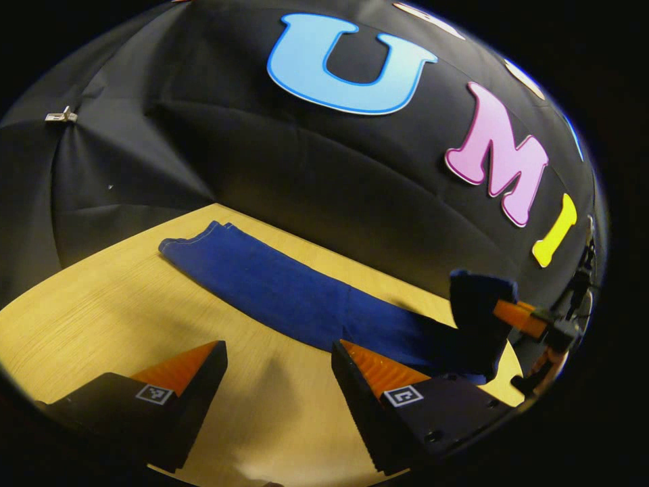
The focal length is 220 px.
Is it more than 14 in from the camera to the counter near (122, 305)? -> no
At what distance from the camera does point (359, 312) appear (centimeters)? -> 32.9 cm
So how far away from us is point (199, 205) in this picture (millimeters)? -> 497 mm
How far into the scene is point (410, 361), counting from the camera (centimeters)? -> 26.2 cm
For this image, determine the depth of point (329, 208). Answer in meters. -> 0.479 m
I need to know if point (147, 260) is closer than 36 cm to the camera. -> yes
